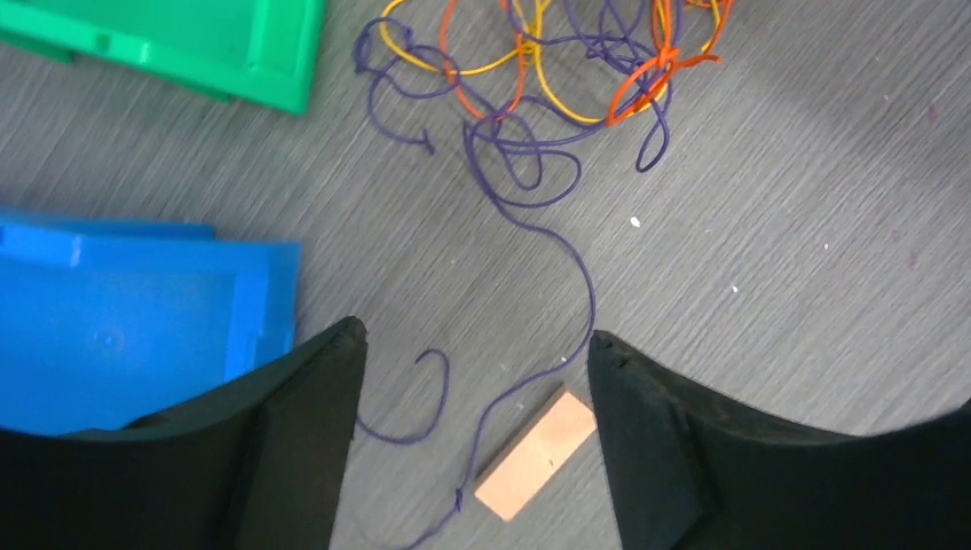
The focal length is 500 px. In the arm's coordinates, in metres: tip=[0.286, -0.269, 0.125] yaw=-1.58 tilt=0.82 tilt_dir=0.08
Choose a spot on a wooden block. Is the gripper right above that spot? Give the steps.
Wooden block: at (520, 470)
Where the gripper would land: (497, 299)
Gap right in the image ≈ 0.014 m
Gap up in the image ≈ -0.088 m
Image right, in the arm's axes = (cos(yaw), sin(yaw)) = (cos(-1.58), sin(-1.58)) = (-0.009, -1.000)
Image up, in the arm's axes = (-sin(yaw), cos(yaw)) = (1.000, -0.009)
Move = gap right × image right + gap up × image up = 0.014 × (-0.009, -1.000) + (-0.088) × (1.000, -0.009) = (-0.088, -0.013) m
Target = tip + move = (0.286, -0.269) + (-0.088, -0.013) = (0.198, -0.282) m
Distance to move = √((-0.088)² + (-0.013)²) = 0.089 m
Lined up (within 0.02 m)? 0.089 ≥ 0.02, so no
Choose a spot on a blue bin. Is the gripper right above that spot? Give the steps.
Blue bin: at (143, 317)
Where the gripper would land: (497, 299)
Gap right in the image ≈ -0.197 m
Gap up in the image ≈ -0.012 m
Image right, in the arm's axes = (cos(yaw), sin(yaw)) = (cos(-1.58), sin(-1.58)) = (-0.009, -1.000)
Image up, in the arm's axes = (-sin(yaw), cos(yaw)) = (1.000, -0.009)
Move = gap right × image right + gap up × image up = -0.197 × (-0.009, -1.000) + (-0.012) × (1.000, -0.009) = (-0.010, 0.197) m
Target = tip + move = (0.286, -0.269) + (-0.010, 0.197) = (0.276, -0.072) m
Distance to move = √((-0.010)² + 0.197²) = 0.197 m
Lined up (within 0.02 m)? 0.197 ≥ 0.02, so no
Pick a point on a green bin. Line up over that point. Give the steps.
Green bin: at (230, 46)
Where the gripper would land: (497, 299)
Gap right in the image ≈ -0.139 m
Gap up in the image ≈ 0.133 m
Image right, in the arm's axes = (cos(yaw), sin(yaw)) = (cos(-1.58), sin(-1.58)) = (-0.009, -1.000)
Image up, in the arm's axes = (-sin(yaw), cos(yaw)) = (1.000, -0.009)
Move = gap right × image right + gap up × image up = -0.139 × (-0.009, -1.000) + 0.133 × (1.000, -0.009) = (0.134, 0.138) m
Target = tip + move = (0.286, -0.269) + (0.134, 0.138) = (0.420, -0.131) m
Distance to move = √(0.134² + 0.138²) = 0.192 m
Lined up before moving (within 0.02 m)? 0.192 ≥ 0.02, so no
